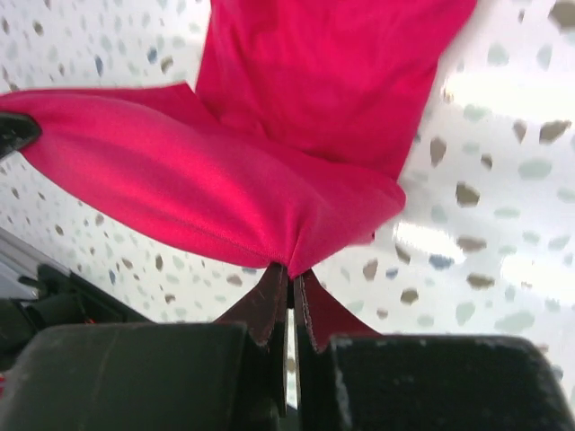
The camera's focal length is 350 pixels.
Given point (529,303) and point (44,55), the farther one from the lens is point (44,55).
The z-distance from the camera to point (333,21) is 10.9 in.
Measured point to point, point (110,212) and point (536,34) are 11.3 in apart.
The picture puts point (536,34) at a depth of 9.0 in.
